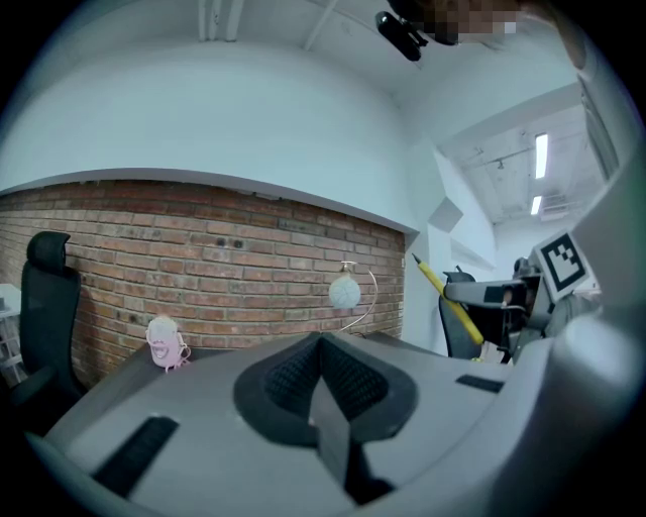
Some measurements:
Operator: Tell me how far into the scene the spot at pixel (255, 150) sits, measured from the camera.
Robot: 49.6 cm
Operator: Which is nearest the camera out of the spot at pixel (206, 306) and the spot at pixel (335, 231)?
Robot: The spot at pixel (206, 306)
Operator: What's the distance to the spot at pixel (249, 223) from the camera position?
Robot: 60.3 cm
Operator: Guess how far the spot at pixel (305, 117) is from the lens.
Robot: 60.8 cm
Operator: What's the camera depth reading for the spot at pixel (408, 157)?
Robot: 99.4 cm
